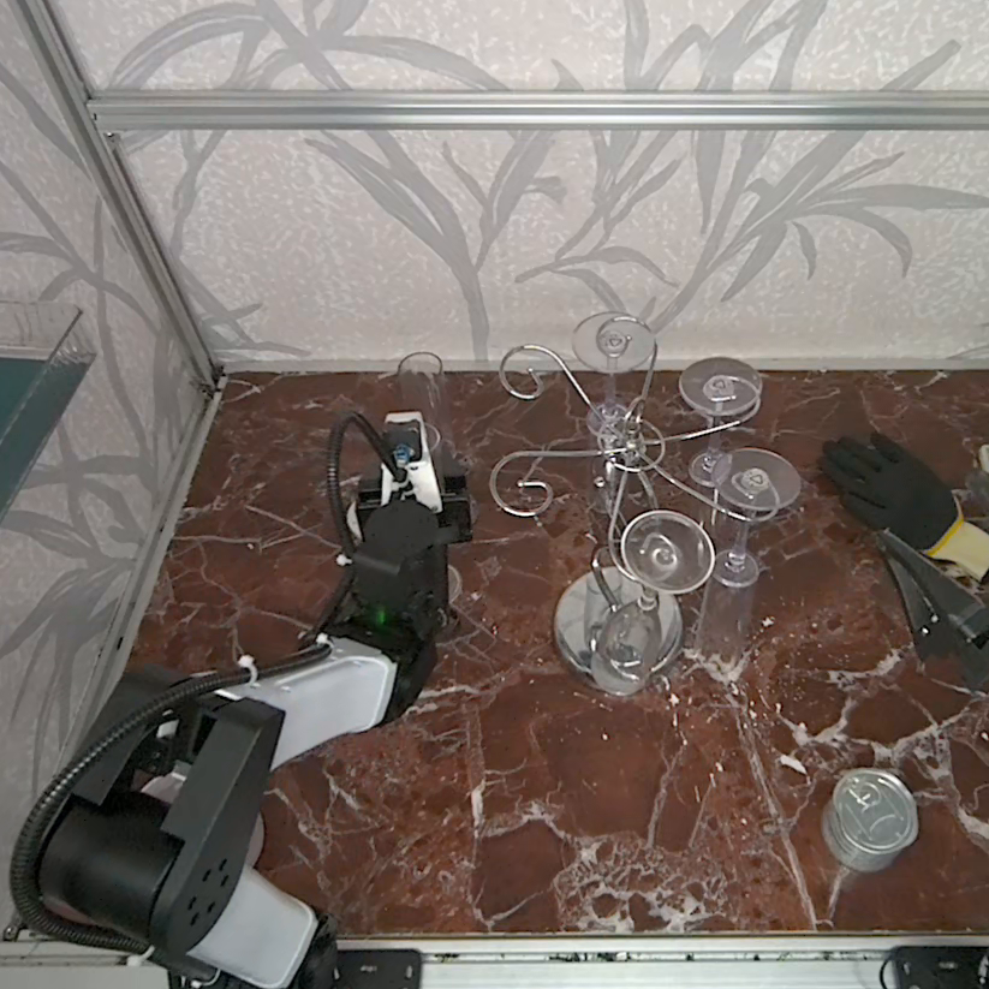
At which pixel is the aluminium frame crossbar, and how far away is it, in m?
(102, 114), 0.961 m
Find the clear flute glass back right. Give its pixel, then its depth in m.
(720, 385), 0.771 m
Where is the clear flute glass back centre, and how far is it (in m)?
(615, 344), 0.768 m
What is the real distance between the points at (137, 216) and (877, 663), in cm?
99.4
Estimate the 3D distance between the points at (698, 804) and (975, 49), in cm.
83.5
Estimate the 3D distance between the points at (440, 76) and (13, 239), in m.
0.461
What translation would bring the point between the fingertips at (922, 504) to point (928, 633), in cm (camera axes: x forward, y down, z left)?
-3.4, 7.5, 0.9
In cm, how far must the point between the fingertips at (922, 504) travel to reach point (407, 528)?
37.6
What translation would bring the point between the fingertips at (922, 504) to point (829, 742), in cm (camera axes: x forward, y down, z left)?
33.8, 26.5, -3.3
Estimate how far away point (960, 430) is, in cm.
117.1
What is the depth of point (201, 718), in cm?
50.6
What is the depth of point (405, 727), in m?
0.910
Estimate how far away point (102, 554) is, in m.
1.035
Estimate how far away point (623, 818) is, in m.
0.856
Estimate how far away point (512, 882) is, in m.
0.817
